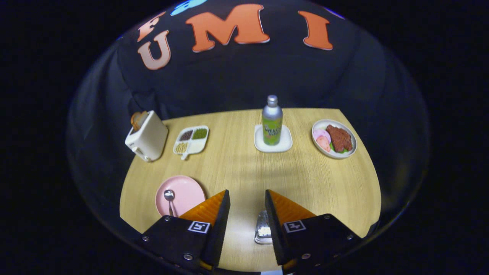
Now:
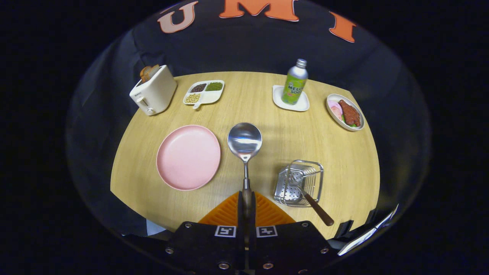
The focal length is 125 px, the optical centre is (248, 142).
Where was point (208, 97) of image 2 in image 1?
[194, 146]
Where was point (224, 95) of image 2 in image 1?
[209, 143]
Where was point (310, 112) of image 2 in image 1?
[294, 150]
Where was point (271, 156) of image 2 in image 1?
[253, 203]
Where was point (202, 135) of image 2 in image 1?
[190, 185]
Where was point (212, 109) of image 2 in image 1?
[199, 158]
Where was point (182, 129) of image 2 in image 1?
[173, 179]
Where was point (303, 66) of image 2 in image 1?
[274, 104]
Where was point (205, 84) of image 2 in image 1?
[192, 131]
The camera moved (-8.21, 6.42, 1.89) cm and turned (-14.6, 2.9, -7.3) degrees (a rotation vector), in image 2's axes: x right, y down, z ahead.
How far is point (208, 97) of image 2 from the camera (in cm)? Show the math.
Match in image 1: (194, 146)
Lens distortion: too large to triangulate
Estimated depth ≈ 43.2 cm
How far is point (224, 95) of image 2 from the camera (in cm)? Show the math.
Match in image 1: (209, 143)
Lens distortion: too large to triangulate
Estimated depth ≈ 45.0 cm
